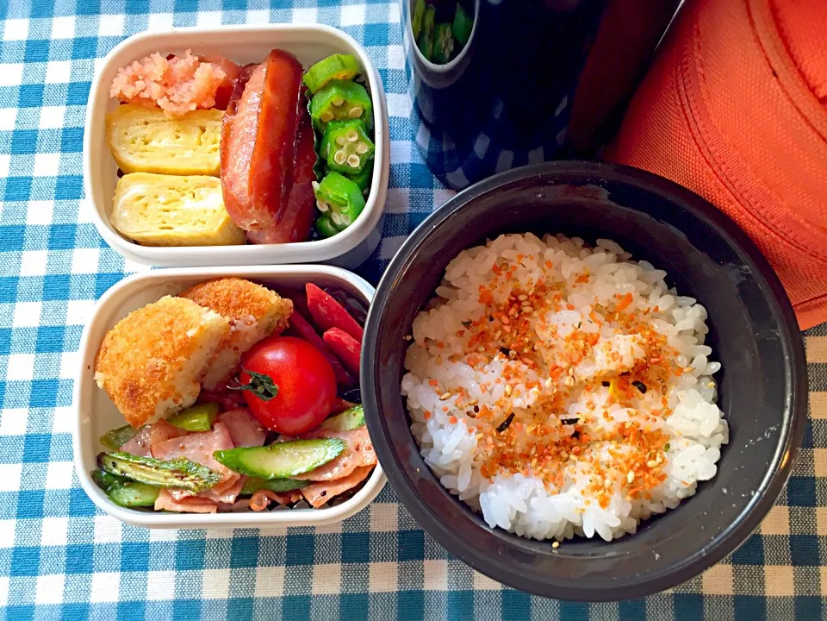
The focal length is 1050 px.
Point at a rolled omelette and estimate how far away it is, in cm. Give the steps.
Position in the image: (173, 210)
Endpoints: (115, 200), (244, 233)
Apparent size = sqrt((244 - 115)**2 + (233 - 200)**2) = 133 px
Real size ~ 4.2 cm
Distance from the camera = focal length * real size / apparent size = 1050 * 4.2 / 133 = 33.2 cm
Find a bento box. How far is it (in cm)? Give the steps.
Position in the image: (111, 417)
Endpoints: (142, 272), (251, 526)
Apparent size = sqrt((251 - 142)**2 + (526 - 272)**2) = 276 px
Real size ~ 8.5 cm
Distance from the camera = focal length * real size / apparent size = 1050 * 8.5 / 276 = 32.3 cm
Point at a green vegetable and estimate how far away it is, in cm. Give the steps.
Position in the image: (280, 457)
Endpoints: (220, 462), (344, 448)
Apparent size = sqrt((344 - 220)**2 + (462 - 448)**2) = 125 px
Real size ~ 3.7 cm
Distance from the camera = focal length * real size / apparent size = 1050 * 3.7 / 125 = 31.1 cm
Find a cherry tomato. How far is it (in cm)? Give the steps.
Position in the image: (288, 385)
Endpoints: (257, 343), (318, 425)
Apparent size = sqrt((318 - 257)**2 + (425 - 343)**2) = 102 px
Real size ~ 3.1 cm
Distance from the camera = focal length * real size / apparent size = 1050 * 3.1 / 102 = 31.9 cm
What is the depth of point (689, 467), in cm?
28.7
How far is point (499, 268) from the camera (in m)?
0.30
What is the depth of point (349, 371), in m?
0.33
